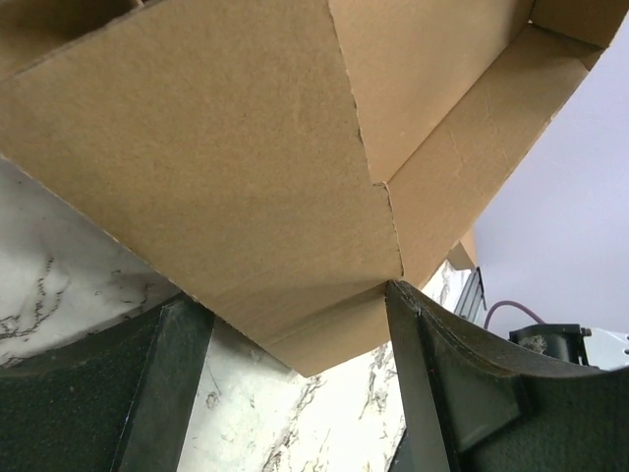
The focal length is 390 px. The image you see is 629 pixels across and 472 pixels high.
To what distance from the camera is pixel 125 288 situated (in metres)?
0.13

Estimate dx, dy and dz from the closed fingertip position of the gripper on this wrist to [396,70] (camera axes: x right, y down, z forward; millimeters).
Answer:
(49, -109, 53)

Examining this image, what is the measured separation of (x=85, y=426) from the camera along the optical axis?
6.6 centimetres

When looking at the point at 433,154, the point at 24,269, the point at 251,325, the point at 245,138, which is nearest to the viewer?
the point at 245,138

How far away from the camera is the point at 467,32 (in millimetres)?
236

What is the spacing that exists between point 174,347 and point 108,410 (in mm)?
34

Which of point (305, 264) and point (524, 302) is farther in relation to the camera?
point (524, 302)

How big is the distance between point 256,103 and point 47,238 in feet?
0.26

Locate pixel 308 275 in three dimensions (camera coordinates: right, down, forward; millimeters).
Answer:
(-3, 11, 123)

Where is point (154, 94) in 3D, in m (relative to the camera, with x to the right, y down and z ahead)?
(-0.028, -0.025, 0.066)

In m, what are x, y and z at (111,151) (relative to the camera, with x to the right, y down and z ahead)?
(-0.038, -0.016, 0.070)

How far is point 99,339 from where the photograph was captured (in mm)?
88

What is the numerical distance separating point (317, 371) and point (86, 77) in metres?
0.16

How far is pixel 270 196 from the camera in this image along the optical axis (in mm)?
92

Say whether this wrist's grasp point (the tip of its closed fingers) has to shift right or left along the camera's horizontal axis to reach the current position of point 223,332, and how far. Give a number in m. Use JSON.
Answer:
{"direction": "left", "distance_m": 0.033}

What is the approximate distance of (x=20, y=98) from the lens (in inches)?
2.31

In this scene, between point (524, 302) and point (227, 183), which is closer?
point (227, 183)

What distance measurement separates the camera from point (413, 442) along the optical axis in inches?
4.43

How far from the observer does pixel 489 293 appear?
0.77m

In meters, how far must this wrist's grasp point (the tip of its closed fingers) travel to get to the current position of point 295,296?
0.02

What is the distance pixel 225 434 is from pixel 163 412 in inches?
2.65

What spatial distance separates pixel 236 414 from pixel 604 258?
2.398 feet

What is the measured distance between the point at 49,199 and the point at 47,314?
0.03m

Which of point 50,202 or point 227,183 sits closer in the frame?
point 227,183

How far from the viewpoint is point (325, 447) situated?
221 millimetres

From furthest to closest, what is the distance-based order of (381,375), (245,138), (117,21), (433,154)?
(381,375), (433,154), (245,138), (117,21)

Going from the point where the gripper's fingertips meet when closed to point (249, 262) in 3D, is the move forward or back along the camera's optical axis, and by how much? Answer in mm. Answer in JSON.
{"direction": "back", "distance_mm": 42}
